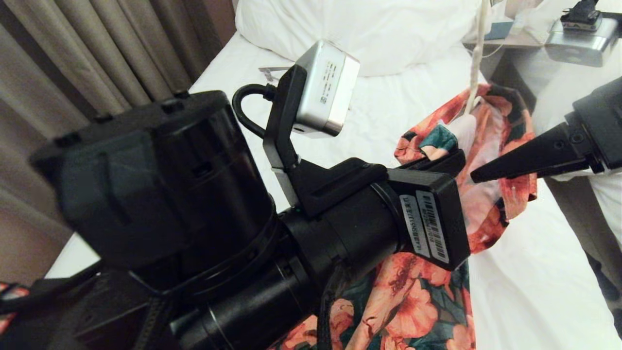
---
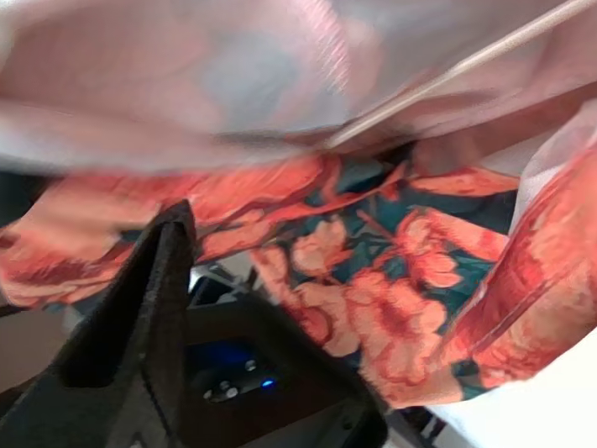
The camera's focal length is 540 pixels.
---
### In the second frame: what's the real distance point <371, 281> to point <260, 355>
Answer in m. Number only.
0.135

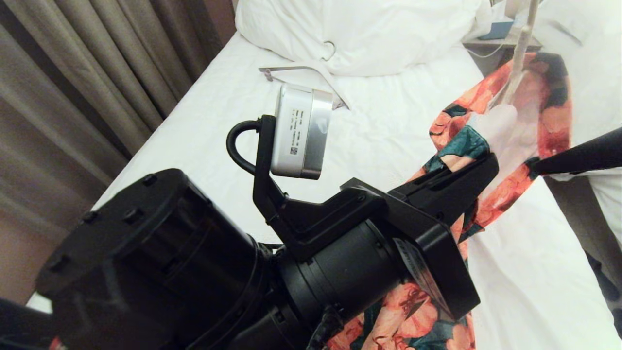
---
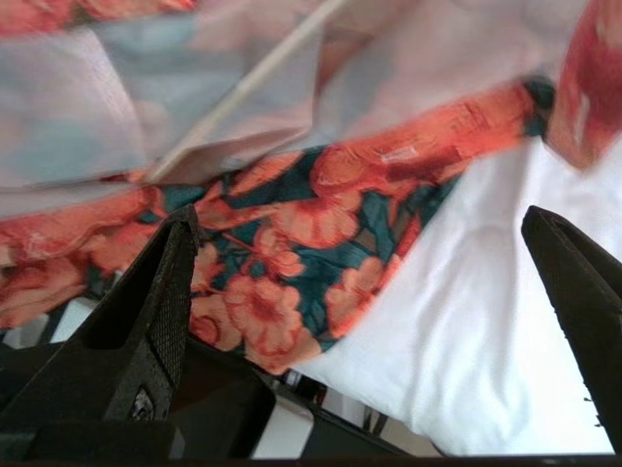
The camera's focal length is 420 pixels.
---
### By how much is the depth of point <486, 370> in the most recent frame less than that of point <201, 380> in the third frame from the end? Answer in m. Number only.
0.067

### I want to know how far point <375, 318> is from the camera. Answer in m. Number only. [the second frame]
0.459

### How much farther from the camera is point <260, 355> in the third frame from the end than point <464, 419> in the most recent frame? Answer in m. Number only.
0.109

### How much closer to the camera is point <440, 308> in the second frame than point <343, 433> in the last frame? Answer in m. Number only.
0.065

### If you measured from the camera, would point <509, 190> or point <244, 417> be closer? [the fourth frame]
point <509, 190>

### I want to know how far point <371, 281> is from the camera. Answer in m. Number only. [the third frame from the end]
0.455

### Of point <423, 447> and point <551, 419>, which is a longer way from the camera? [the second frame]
point <423, 447>

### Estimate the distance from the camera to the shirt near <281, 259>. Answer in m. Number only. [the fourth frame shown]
0.459

